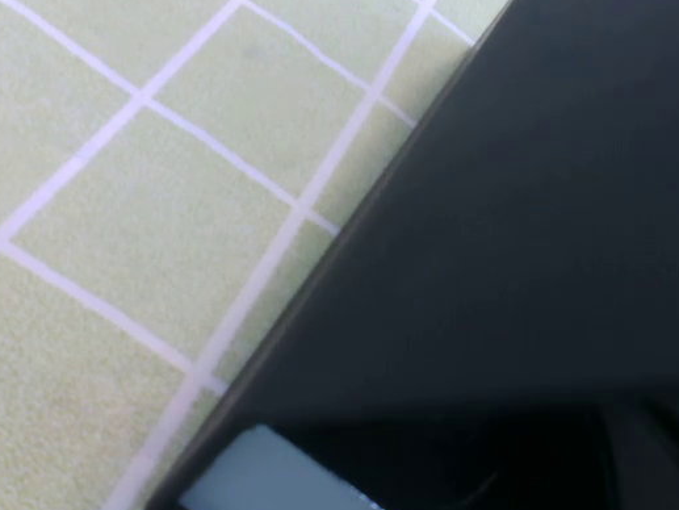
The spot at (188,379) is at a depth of 130 mm.
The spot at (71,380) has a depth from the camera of 121 mm.
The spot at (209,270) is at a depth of 144 mm.
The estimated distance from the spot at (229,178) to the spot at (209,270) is 23 mm.
